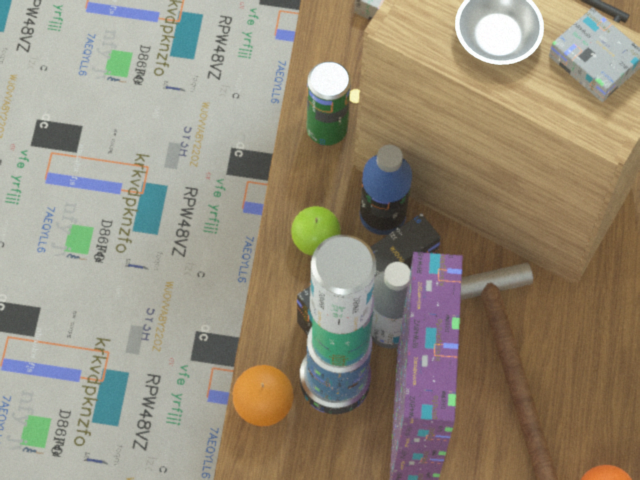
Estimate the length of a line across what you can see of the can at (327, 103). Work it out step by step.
True size ≈ 5.2 cm
Edges: (307, 103), (349, 103)
Size in pixels = 349 − 307 = 42 px
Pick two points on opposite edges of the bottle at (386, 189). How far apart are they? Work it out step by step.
True size ≈ 5.7 cm
Edges: (362, 187), (409, 192)
Size in pixels = √((409 − 362)² + (192 − 187)²) = 47 px
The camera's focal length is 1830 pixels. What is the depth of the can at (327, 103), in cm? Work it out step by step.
Distance from the camera = focal length × true size / size in pixels = 1830 × 5.2 / 42 = 226.6 cm
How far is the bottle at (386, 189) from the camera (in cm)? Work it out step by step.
Distance from the camera = focal length × true size / size in pixels = 1830 × 5.7 / 47 = 221.9 cm
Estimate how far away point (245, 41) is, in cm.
335.5
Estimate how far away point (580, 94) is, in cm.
200.1
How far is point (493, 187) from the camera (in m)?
2.17
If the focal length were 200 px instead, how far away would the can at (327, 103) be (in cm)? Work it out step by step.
Distance from the camera = focal length × true size / size in pixels = 200 × 5.2 / 42 = 24.8 cm
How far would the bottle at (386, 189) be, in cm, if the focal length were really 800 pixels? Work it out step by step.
Distance from the camera = focal length × true size / size in pixels = 800 × 5.7 / 47 = 97.0 cm
